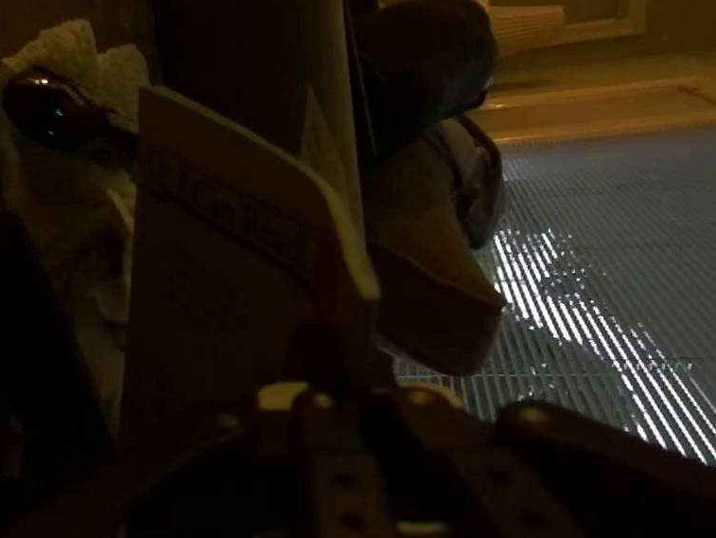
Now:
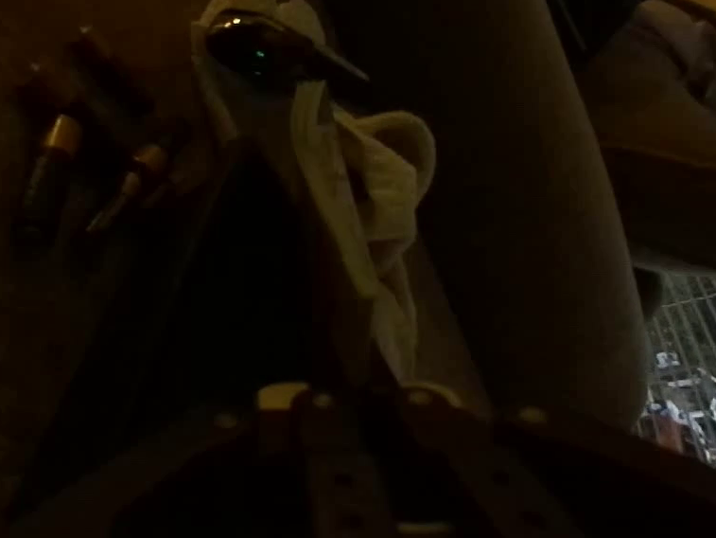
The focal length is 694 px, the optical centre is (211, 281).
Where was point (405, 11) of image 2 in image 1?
[229, 84]
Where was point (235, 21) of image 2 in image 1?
[41, 80]
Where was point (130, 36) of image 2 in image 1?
out of view
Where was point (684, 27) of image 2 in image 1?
[467, 149]
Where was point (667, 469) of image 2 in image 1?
on the gripper
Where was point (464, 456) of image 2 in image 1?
on the gripper
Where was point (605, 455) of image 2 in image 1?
on the gripper
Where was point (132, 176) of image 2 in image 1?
out of view
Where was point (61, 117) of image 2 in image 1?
out of view
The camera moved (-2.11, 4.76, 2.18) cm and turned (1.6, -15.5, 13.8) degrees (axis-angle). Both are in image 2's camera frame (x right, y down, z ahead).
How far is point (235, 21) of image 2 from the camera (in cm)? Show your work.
Match in image 1: (41, 80)
Lens distortion: small
Corrected for the turn = (41, 80) rotated by (-1.6, 15.5, -13.8) degrees = (192, 130)
Shift in y = 130 - 21 = 109 px
Pixels from centre = 130 - 281 = -151 px
Depth = (focal length * move down - pixels from centre * move ahead) / shift = (694 * 4.76 - (-151) * 2.18) / 109 = (3303.44 - (-329.18)) / 109 = 3632.62 / 109 = 33.3 cm
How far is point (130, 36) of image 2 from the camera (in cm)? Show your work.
Match in image 1: out of view, so can't triangulate
Estimated depth ~ 31.7 cm
